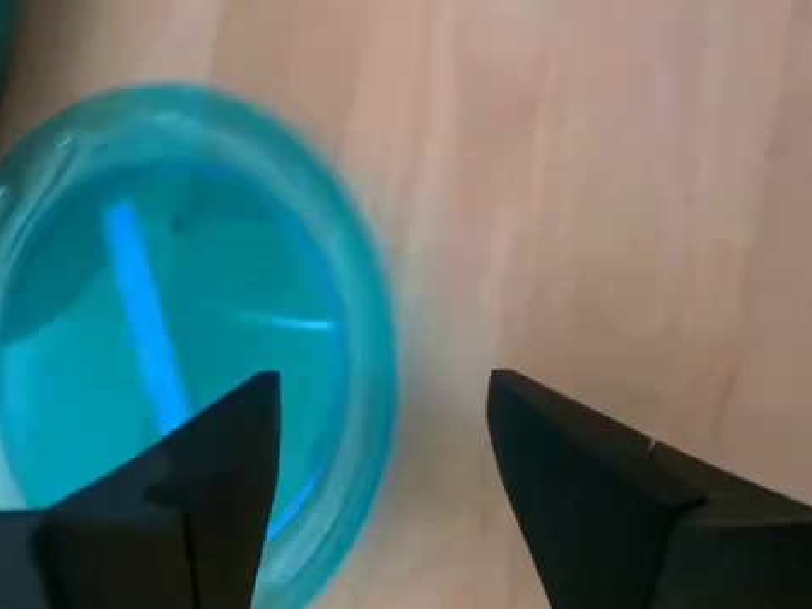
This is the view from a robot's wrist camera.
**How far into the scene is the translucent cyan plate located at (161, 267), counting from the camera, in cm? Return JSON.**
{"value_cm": 16.7}

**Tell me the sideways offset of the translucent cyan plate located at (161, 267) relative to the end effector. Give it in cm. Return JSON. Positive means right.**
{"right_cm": -6.2}

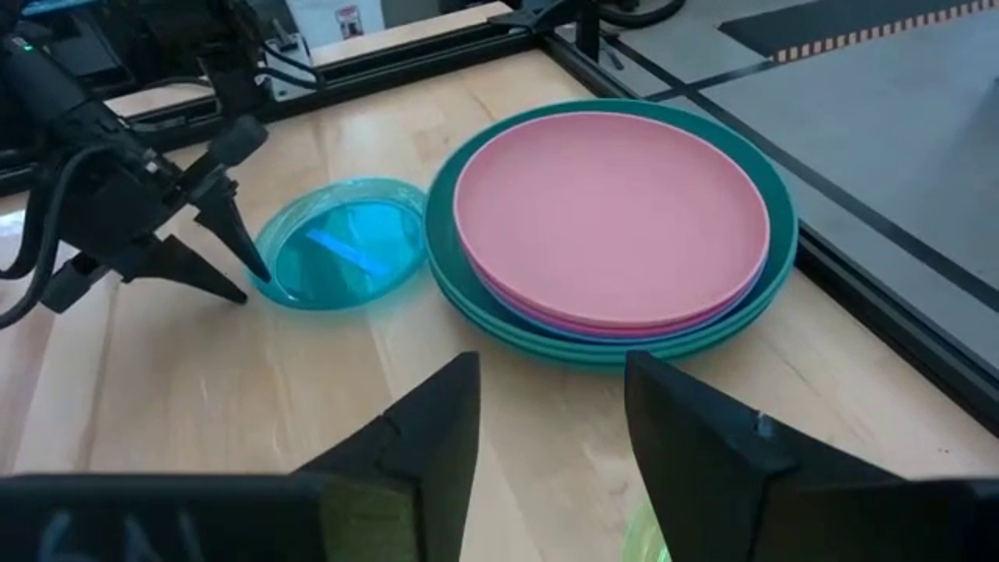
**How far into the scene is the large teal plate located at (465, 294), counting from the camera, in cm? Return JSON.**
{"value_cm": 31.7}

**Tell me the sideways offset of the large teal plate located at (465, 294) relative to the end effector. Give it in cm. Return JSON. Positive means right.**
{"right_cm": -3.4}

